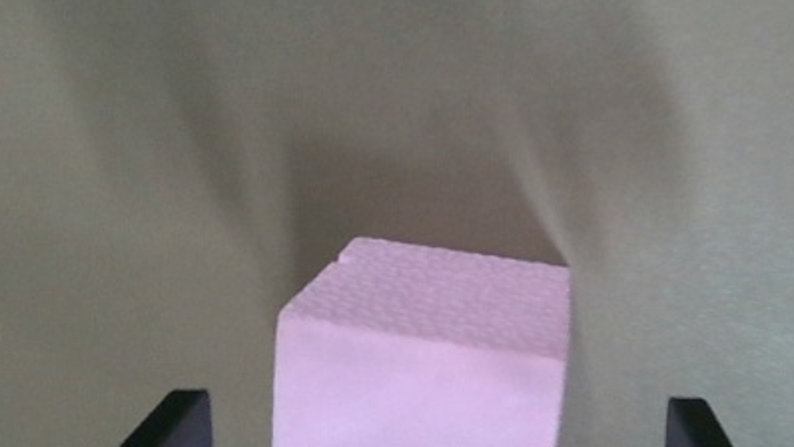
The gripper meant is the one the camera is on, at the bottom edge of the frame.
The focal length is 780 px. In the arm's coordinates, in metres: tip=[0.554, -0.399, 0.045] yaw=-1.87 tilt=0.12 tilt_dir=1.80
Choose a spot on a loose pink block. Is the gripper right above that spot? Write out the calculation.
Loose pink block: pixel (419, 442)
Going straight down, the gripper lands at: (440, 436)
Error right in the image ≈ -0.002 m
Error up in the image ≈ 0.004 m
Image right, in the arm's axes = (cos(yaw), sin(yaw)) = (cos(-1.87), sin(-1.87)) = (-0.295, -0.956)
Image up, in the arm's axes = (-sin(yaw), cos(yaw)) = (0.956, -0.295)
Move = error right × image right + error up × image up = -0.002 × (-0.295, -0.956) + 0.004 × (0.956, -0.295) = (0.004, 0.001) m
Target = tip + move = (0.554, -0.399) + (0.004, 0.001) = (0.558, -0.398) m
Distance to move = √(0.004² + 0.001²) = 0.004 m
Lined up (within 0.02 m)? 0.004 < 0.02, so yes
